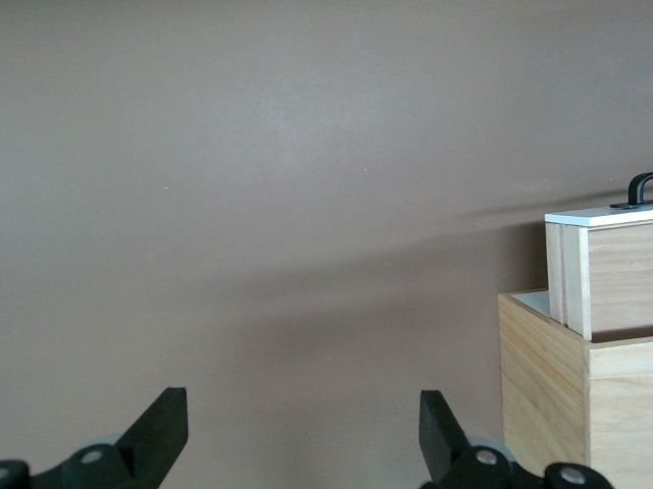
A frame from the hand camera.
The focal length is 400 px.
[request] offset fingertips→the box at (599, 249), gripper frame, all three axes
(Unit: cm) Return JSON. Count right and down and forward as positive.
[reply] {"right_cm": 31.5, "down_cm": -3.7, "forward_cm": 28.5}
